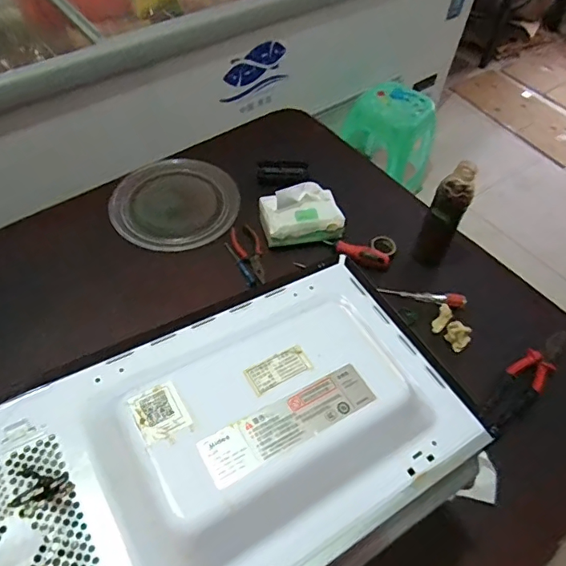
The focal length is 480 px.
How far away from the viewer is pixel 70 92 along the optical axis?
1.411m

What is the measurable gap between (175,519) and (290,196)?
2.074 ft

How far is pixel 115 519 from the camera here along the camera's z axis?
33.3cm

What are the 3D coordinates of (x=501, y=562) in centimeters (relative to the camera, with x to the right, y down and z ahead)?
(28.1, 36.0, 61.6)

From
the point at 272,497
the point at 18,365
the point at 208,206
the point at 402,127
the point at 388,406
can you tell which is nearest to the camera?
the point at 272,497

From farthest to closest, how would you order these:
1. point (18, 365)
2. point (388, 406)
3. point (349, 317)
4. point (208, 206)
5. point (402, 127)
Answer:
point (402, 127) > point (208, 206) > point (18, 365) > point (349, 317) > point (388, 406)

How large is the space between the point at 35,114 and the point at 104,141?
201mm

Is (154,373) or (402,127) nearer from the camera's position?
(154,373)

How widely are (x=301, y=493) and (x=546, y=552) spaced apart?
488 millimetres

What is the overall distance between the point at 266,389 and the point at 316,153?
2.534ft

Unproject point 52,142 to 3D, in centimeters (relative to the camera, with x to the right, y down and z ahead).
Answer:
(-69.3, -42.3, 143.9)

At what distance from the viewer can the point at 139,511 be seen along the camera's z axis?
330 millimetres

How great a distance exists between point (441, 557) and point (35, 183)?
4.643ft

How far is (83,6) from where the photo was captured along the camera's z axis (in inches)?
72.36

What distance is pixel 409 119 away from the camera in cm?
172.8

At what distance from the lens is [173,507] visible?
12.76 inches

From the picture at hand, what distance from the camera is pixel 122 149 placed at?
5.066 feet

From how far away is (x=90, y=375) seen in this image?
405mm

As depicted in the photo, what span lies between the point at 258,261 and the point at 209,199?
20.7 cm

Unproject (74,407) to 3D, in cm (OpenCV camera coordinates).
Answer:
(-16.7, 10.0, 38.3)

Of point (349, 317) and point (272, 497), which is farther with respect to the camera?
point (349, 317)

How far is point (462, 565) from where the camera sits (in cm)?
59.8

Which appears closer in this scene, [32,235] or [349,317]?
[349,317]
